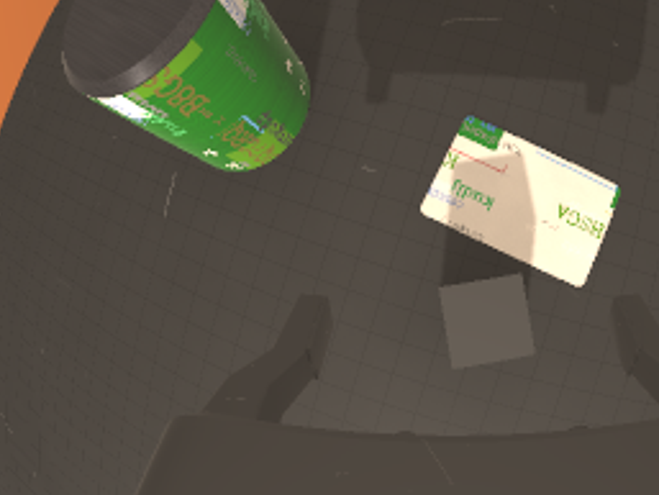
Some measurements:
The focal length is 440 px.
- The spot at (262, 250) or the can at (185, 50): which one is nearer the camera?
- The can at (185, 50).
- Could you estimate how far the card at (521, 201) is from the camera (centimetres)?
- 19.0 cm.
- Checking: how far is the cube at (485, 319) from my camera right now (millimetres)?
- 161 mm.
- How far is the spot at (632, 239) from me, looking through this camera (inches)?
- 6.8 in.
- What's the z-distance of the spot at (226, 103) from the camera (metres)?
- 0.159 m.
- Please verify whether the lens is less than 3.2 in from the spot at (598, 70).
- No.
